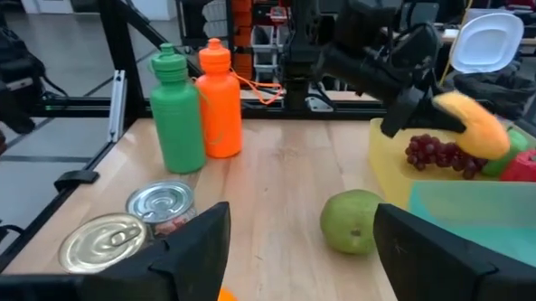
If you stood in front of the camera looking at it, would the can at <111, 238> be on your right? yes
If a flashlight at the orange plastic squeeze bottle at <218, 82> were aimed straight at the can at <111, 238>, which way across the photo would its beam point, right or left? left
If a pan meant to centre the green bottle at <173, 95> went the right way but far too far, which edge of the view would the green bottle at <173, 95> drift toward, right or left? right
